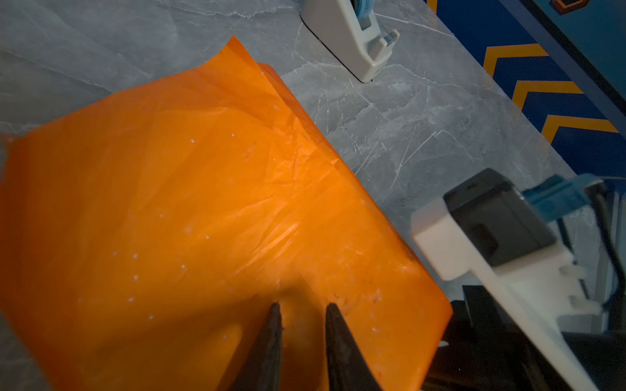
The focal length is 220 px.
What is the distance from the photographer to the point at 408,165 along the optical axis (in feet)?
0.836

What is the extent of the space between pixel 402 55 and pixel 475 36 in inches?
9.33

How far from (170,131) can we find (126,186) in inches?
1.15

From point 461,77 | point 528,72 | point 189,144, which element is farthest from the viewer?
point 528,72

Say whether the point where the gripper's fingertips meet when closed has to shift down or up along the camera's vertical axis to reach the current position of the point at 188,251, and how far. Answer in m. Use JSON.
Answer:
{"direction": "up", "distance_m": 0.027}

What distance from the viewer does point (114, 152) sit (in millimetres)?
92

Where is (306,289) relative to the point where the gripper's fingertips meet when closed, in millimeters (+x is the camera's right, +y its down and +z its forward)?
(0, -8, 6)

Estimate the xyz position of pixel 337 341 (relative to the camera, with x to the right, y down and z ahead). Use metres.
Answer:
(0.011, 0.050, 0.078)

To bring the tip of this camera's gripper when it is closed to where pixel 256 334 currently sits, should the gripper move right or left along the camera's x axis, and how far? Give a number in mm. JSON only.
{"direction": "left", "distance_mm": 20}

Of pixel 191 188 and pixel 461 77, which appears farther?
pixel 461 77

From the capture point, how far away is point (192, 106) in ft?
0.357

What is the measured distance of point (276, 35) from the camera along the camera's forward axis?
251mm

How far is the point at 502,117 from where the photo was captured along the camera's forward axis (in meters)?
0.355

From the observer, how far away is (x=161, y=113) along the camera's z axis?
0.339 feet

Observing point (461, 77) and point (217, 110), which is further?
point (461, 77)

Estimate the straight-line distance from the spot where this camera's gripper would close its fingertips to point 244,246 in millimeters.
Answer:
39

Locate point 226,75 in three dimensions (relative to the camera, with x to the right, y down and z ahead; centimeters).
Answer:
(-4.6, -6.2, 12.5)

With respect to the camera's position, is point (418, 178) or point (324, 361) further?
point (418, 178)

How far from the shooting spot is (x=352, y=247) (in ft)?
0.378

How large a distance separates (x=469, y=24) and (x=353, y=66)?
1.113 feet

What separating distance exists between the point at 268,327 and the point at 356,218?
6.7 centimetres

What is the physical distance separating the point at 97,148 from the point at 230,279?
7.4cm

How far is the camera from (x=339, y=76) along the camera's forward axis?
0.863ft

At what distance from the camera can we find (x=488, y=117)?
34.2 centimetres

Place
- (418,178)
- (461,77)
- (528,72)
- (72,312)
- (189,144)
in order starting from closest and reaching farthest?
(72,312), (189,144), (418,178), (461,77), (528,72)

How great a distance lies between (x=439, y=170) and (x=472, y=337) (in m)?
0.186

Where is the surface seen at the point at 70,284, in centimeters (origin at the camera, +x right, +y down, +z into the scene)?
(-8.2, 3.0, 7.7)
